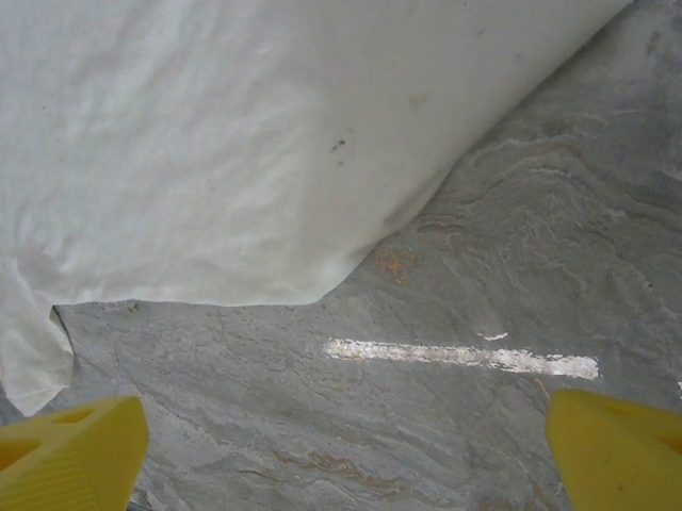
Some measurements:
<question>Which one, up or down in the camera frame, makes the tool point straight at the speckled white cloth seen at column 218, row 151? Answer in a sentence.</question>
<answer>As shown by the wrist cam, the gripper reaches the speckled white cloth in aim by moving up.</answer>
<question>is the gripper right of the speckled white cloth</question>
<answer>yes</answer>
<question>Relative to my gripper, is the white scuff seen at column 515, row 361 on the left or the right? Answer in a sentence.</question>
<answer>To center on the white scuff seen at column 515, row 361, the arm must translate right.</answer>
